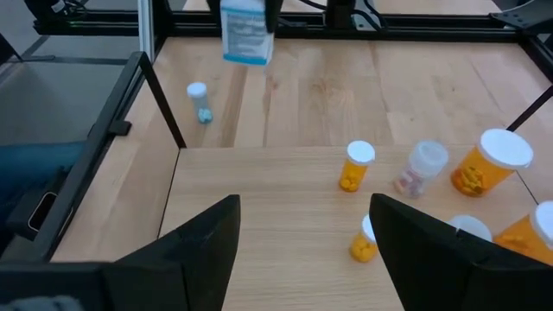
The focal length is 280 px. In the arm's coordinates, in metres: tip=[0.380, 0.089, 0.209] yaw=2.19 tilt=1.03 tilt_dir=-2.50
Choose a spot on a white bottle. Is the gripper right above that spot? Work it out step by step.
White bottle: at (248, 40)
Going straight down, the gripper lands at: (297, 300)
Gap right in the picture: about -0.041 m
Gap up in the picture: about 0.202 m
Picture right, in the arm's axes = (cos(yaw), sin(yaw)) = (cos(2.19), sin(2.19)) = (-0.580, 0.814)
Picture up, in the arm's axes = (-sin(yaw), cos(yaw)) = (-0.814, -0.580)
Move = gap right * picture right + gap up * picture up = -0.041 * (-0.580, 0.814) + 0.202 * (-0.814, -0.580) = (-0.141, -0.151) m
Goal = tip + move = (0.380, 0.089) + (-0.141, -0.151) = (0.239, -0.062) m
Distance to move = sqrt((-0.141)^2 + (-0.151)^2) = 0.207 m
Lined up (within 0.02 m)? 0.207 >= 0.02, so no
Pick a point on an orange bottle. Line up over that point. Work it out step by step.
Orange bottle: at (361, 155)
Going straight down, the gripper lands at: (297, 300)
Gap right in the picture: about 0.064 m
Gap up in the picture: about 0.113 m
Picture right, in the arm's axes = (cos(yaw), sin(yaw)) = (cos(2.19), sin(2.19)) = (-0.580, 0.814)
Picture up, in the arm's axes = (-sin(yaw), cos(yaw)) = (-0.814, -0.580)
Move = gap right * picture right + gap up * picture up = 0.064 * (-0.580, 0.814) + 0.113 * (-0.814, -0.580) = (-0.129, -0.013) m
Goal = tip + move = (0.380, 0.089) + (-0.129, -0.013) = (0.251, 0.076) m
Distance to move = sqrt((-0.129)^2 + (-0.013)^2) = 0.130 m
Lined up before moving (within 0.02 m)? 0.130 >= 0.02, so no
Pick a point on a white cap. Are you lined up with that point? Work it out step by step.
White cap: at (504, 147)
Going straight down, the gripper lands at: (297, 300)
Gap right in the picture: about 0.200 m
Gap up in the picture: about 0.118 m
Picture right, in the arm's axes = (cos(yaw), sin(yaw)) = (cos(2.19), sin(2.19)) = (-0.580, 0.814)
Picture up, in the arm's axes = (-sin(yaw), cos(yaw)) = (-0.814, -0.580)
Move = gap right * picture right + gap up * picture up = 0.200 * (-0.580, 0.814) + 0.118 * (-0.814, -0.580) = (-0.212, 0.094) m
Goal = tip + move = (0.380, 0.089) + (-0.212, 0.094) = (0.168, 0.183) m
Distance to move = sqrt((-0.212)^2 + 0.094^2) = 0.232 m
Lined up (within 0.02 m)? 0.232 >= 0.02, so no
